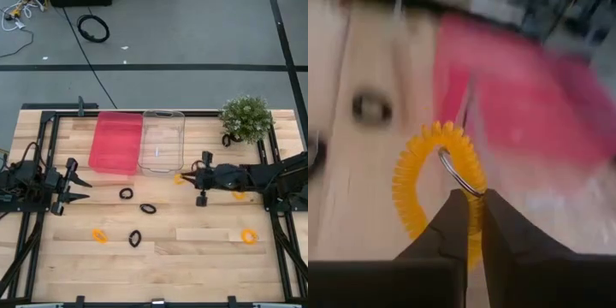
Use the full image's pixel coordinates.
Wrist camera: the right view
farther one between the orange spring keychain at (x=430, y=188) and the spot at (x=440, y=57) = The spot at (x=440, y=57)
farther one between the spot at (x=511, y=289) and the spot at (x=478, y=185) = The spot at (x=478, y=185)
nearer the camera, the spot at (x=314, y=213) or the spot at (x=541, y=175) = The spot at (x=314, y=213)
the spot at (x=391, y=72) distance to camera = 37.4cm
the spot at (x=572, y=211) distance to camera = 31.9cm
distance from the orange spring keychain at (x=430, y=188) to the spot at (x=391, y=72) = 19.1cm
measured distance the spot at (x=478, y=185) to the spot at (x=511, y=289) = 4.6cm
